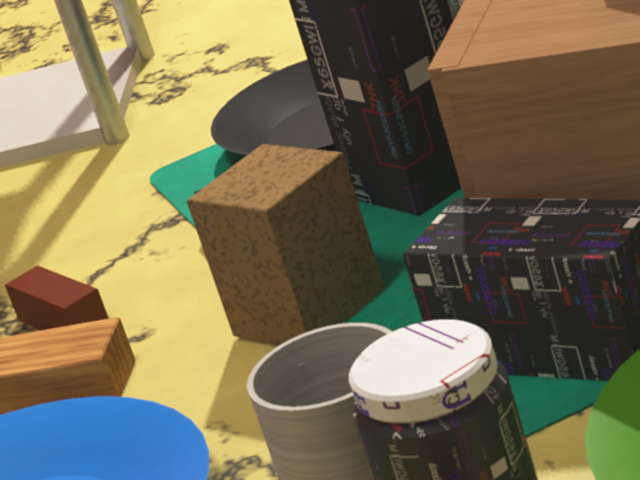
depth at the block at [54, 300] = 1.49 m
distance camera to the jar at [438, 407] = 1.07 m
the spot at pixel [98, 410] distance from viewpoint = 1.36 m
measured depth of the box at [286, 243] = 1.37 m
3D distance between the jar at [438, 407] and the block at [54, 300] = 0.48 m
